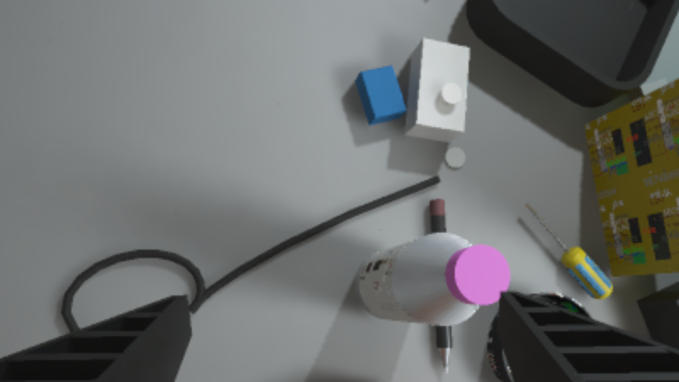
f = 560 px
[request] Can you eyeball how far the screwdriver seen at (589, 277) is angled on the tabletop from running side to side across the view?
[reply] 47°
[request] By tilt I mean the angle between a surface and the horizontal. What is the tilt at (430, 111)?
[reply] 0°
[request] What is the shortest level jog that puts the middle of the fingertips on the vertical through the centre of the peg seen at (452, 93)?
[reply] 22cm
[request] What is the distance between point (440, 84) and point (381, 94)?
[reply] 5cm
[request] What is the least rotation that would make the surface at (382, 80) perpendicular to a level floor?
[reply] 90°
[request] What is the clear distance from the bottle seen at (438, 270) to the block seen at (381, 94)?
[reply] 10cm
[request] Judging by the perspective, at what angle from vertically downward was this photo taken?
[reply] 16°
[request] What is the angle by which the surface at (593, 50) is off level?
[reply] 0°
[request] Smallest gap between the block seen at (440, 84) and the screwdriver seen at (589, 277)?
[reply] 8cm
